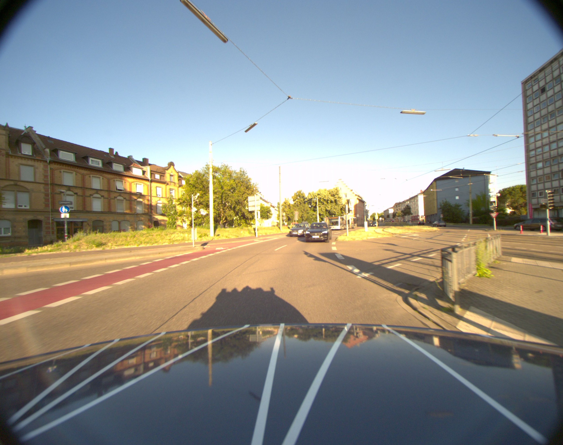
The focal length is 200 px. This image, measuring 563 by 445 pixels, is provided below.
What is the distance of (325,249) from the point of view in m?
12.4

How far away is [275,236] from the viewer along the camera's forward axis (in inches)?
975

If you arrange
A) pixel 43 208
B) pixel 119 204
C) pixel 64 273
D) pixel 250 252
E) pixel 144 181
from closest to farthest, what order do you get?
1. pixel 64 273
2. pixel 250 252
3. pixel 43 208
4. pixel 119 204
5. pixel 144 181

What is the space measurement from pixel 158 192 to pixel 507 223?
65763 mm

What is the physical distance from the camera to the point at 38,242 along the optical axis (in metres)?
26.5

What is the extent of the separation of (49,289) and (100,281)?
1.02 metres

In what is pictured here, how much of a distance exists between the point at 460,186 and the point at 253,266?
82.3m

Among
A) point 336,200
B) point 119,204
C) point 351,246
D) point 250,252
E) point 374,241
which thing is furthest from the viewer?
point 336,200

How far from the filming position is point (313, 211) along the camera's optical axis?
7799cm

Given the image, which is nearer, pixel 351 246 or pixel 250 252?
pixel 250 252

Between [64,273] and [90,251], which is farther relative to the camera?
[90,251]

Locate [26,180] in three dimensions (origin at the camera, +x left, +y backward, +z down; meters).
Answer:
(32.11, -24.81, -5.50)

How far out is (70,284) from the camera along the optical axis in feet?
19.0

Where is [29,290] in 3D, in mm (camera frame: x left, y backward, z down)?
(6749, -5269, 1753)

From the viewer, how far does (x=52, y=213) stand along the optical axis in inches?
1037

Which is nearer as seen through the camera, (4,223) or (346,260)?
(346,260)

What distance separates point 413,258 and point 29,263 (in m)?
17.1

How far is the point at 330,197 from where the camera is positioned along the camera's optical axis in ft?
241

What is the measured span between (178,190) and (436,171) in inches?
1823

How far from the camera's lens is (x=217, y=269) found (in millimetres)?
7481

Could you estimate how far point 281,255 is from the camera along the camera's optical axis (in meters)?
10.3

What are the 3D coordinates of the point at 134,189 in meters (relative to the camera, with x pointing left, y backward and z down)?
(26.63, -35.65, -6.38)

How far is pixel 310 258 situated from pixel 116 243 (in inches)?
536
